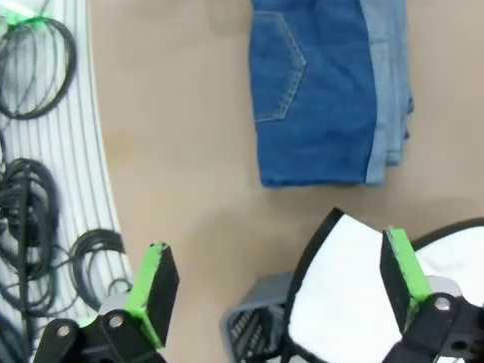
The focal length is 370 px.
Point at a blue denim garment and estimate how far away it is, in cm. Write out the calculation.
Pixel: (311, 65)
Edges: (250, 78), (372, 66)
Apparent span = sqrt((372 - 250)^2 + (78 - 66)^2) = 123 px
Actual span ≈ 13.8 cm
Depth = focal length * actual span / apparent span = 370 * 13.8 / 123 = 41.5 cm
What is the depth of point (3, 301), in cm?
58.8
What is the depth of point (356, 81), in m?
0.40
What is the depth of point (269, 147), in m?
0.40
